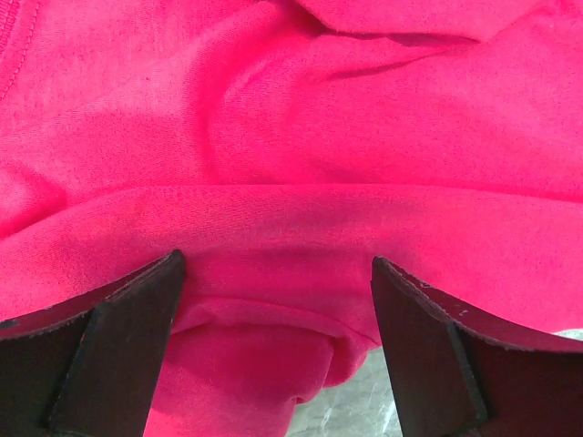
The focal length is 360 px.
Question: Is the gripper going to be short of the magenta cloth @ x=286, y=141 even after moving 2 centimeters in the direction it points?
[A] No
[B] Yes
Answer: [B]

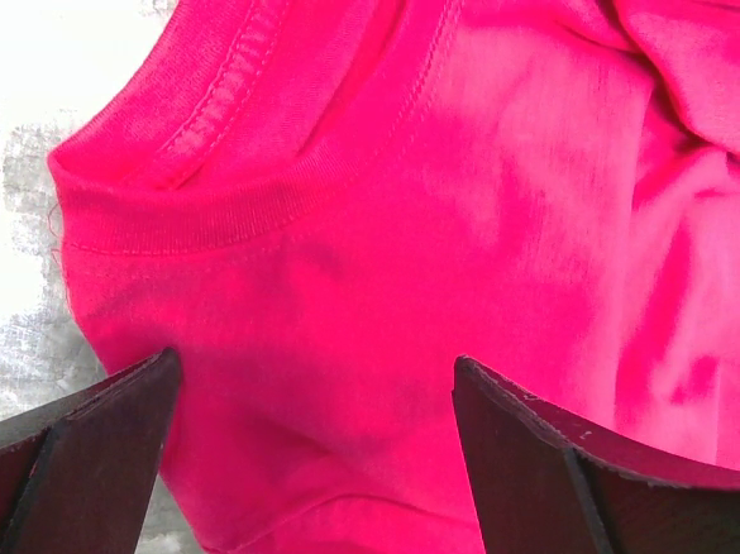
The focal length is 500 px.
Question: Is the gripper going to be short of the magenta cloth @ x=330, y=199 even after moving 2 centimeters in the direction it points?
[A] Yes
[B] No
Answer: [A]

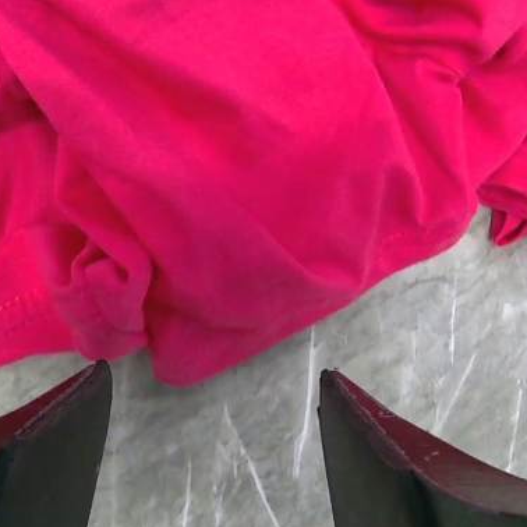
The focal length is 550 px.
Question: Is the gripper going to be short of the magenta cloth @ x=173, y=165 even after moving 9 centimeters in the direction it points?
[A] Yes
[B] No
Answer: [B]

